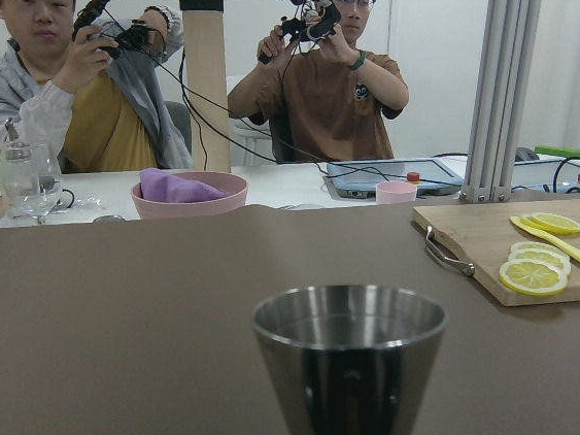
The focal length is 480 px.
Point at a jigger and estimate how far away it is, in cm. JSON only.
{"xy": [348, 350], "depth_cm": 11.7}
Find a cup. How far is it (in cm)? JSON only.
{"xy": [395, 191], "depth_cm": 89.0}
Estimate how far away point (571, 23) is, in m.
2.42
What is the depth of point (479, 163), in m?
0.68
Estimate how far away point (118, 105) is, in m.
1.46
